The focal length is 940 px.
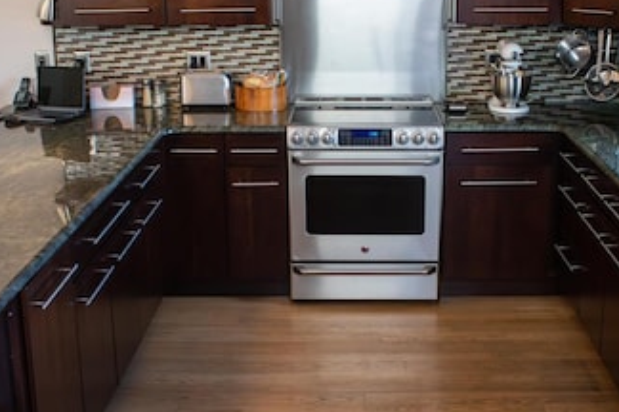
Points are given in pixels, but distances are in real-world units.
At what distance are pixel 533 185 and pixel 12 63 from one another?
113 inches

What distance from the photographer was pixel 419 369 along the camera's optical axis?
13.0ft

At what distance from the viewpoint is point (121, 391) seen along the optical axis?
383 cm

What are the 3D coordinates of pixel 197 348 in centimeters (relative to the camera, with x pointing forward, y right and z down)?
(423, -50, 64)

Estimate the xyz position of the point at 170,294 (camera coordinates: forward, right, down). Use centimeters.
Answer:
(483, -70, 45)

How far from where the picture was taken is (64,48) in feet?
16.8

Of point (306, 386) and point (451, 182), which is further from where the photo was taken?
point (451, 182)

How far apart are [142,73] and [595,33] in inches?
95.5

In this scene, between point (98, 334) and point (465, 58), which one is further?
point (465, 58)

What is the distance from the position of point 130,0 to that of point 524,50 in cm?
205

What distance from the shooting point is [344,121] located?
4552 millimetres

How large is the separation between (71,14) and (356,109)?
59.0 inches

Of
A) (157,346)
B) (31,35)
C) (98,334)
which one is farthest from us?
(31,35)

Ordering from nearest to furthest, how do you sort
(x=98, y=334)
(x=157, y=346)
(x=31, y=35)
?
1. (x=98, y=334)
2. (x=157, y=346)
3. (x=31, y=35)

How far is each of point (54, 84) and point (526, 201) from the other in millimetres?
2413

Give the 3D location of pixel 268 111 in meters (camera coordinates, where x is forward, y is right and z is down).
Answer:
(4.84, -0.21, -0.49)

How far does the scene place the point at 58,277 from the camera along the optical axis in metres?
2.88

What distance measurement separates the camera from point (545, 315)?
4.47m

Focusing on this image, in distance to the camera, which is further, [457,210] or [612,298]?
[457,210]

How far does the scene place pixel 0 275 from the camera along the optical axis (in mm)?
2444

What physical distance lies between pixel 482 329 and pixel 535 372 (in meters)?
0.48

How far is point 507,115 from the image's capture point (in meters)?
4.53

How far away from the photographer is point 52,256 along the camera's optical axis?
277 centimetres
